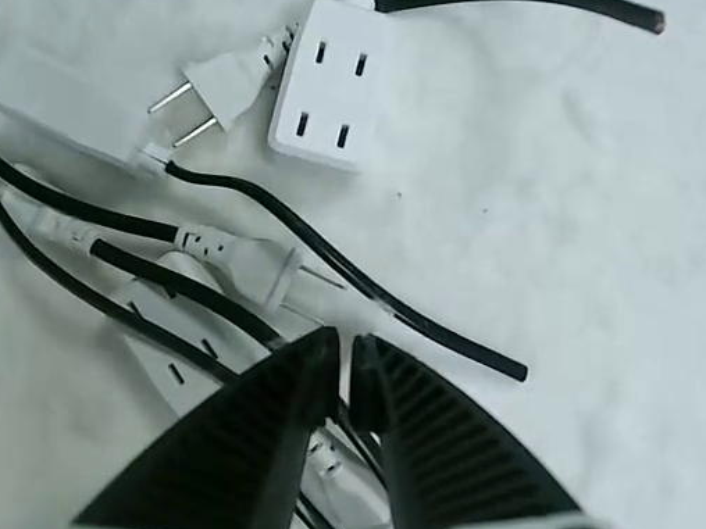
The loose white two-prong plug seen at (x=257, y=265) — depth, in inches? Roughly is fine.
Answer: 7 in
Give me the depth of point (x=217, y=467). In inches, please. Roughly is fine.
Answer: 4 in
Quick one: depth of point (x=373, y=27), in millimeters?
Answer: 184 mm
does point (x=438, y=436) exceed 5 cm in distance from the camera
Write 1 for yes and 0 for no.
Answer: 1
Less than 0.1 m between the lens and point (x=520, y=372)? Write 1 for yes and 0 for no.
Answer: 0
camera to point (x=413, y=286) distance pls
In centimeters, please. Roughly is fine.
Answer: 19 cm
